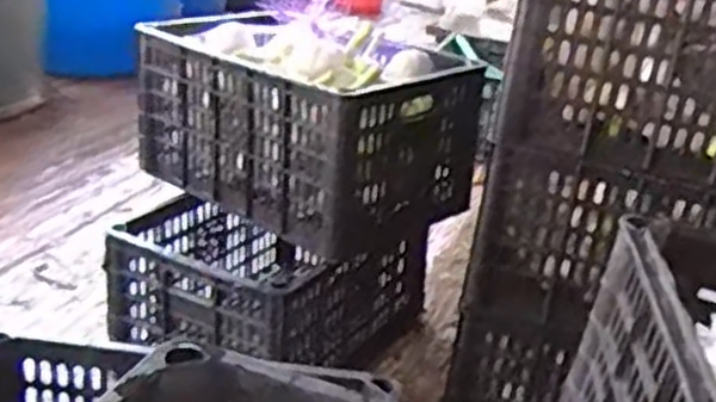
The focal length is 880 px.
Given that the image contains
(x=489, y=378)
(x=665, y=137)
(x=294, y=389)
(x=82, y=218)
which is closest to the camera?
(x=294, y=389)

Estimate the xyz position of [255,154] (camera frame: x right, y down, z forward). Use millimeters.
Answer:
(-134, -61, 1166)

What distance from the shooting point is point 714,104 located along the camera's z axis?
35.63 inches

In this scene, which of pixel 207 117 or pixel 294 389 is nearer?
pixel 294 389

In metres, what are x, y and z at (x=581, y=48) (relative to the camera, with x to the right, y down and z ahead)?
(0.240, -0.164, 0.933)

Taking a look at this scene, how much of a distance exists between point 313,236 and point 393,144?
0.506 ft

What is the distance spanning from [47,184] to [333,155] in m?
0.960

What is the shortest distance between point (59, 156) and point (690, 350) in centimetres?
162.5

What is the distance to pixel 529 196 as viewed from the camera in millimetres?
1009

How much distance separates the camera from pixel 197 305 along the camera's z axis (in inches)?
42.64

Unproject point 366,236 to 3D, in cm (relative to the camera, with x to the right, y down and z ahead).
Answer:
(1.2, 4.8, 118.3)

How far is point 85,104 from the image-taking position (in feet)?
7.522

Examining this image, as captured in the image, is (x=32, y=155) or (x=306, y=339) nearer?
(x=306, y=339)

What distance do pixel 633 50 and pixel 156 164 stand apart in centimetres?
75.0

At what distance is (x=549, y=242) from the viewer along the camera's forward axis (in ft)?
3.352

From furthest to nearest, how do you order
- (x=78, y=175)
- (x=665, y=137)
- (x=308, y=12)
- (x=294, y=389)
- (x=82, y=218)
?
(x=78, y=175)
(x=82, y=218)
(x=308, y=12)
(x=665, y=137)
(x=294, y=389)

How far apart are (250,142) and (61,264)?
0.548 meters

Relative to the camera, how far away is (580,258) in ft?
3.325

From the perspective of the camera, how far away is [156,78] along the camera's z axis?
50.52 inches

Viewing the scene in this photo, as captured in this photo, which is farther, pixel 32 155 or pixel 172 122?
pixel 32 155

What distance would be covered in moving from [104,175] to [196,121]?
0.692 metres

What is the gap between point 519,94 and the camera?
3.188 ft

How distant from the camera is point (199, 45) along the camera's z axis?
127.1cm
